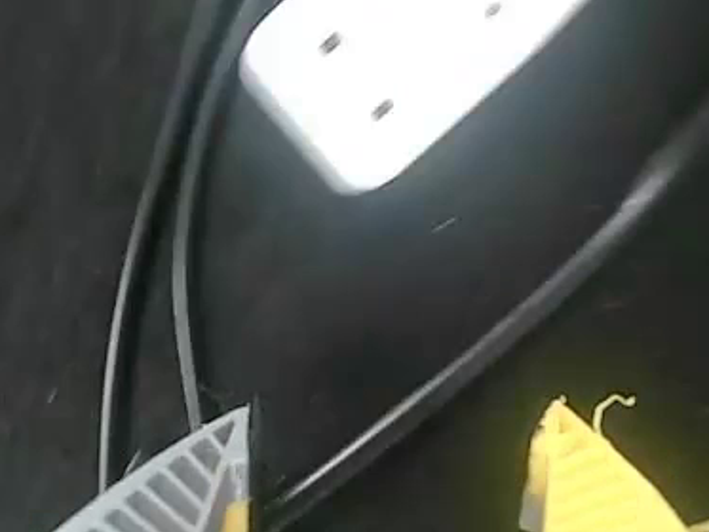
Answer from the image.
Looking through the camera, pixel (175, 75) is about 140 millimetres away.
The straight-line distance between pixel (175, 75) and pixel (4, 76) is 26 millimetres.
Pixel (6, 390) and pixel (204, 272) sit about 38 millimetres from each other.
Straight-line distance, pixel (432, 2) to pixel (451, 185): 33 millimetres.
